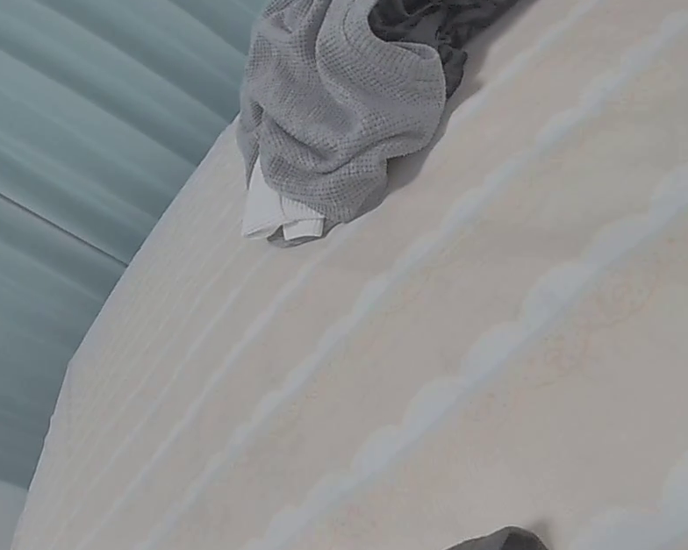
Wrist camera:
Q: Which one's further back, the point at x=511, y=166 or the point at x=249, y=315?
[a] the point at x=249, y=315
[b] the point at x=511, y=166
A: a
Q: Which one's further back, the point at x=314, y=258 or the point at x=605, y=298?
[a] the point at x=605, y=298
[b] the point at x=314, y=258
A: b
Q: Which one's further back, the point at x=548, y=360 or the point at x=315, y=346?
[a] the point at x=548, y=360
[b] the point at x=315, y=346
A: b
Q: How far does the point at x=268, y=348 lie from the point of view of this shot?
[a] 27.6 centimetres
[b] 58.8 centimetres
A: a
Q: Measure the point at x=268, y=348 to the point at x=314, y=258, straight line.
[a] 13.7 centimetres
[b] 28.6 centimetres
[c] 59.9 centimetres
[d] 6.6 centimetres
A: d
